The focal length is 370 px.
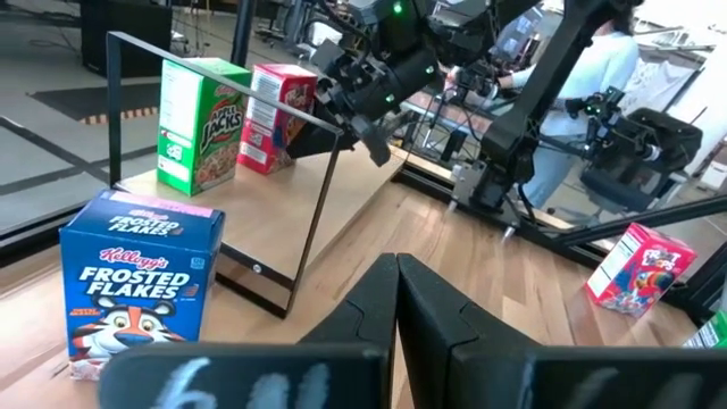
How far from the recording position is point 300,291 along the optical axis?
366 mm

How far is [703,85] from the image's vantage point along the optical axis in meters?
3.47

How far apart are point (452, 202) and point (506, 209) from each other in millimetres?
98

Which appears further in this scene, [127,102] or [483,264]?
[127,102]

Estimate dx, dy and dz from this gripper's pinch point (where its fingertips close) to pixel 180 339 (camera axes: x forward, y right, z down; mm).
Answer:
(116, -125, 62)

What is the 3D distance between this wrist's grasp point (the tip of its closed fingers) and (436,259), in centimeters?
39.9

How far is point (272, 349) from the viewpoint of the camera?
0.03 metres

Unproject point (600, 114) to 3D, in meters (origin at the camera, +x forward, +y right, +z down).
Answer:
(1.510, 0.970, -0.386)

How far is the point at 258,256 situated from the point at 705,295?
68.7 cm

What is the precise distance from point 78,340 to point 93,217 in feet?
0.27

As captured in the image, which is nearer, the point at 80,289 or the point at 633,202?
the point at 80,289

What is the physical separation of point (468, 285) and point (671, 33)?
4.63 meters

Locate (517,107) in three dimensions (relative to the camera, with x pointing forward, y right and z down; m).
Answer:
(0.588, 0.243, -0.161)

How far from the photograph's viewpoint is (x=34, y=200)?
1.52m

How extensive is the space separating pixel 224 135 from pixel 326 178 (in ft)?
0.54

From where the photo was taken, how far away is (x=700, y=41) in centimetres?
345.7

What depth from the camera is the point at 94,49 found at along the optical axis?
2725mm

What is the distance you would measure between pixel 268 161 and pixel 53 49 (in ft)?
12.00

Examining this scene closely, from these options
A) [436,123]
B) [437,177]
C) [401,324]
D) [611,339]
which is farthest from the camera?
[436,123]

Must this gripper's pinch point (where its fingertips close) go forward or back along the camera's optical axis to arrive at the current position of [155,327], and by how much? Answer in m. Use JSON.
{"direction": "forward", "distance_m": 0.108}

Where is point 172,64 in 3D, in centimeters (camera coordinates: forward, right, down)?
(30.8, -16.3, -12.1)

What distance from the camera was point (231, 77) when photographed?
33.9cm

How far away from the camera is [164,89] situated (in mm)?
321

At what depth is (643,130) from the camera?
1345 millimetres

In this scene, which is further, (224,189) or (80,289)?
(224,189)

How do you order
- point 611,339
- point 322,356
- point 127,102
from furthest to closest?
point 127,102 → point 611,339 → point 322,356

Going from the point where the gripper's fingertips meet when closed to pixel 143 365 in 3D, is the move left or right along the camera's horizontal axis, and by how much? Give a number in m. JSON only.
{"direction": "left", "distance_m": 0.031}
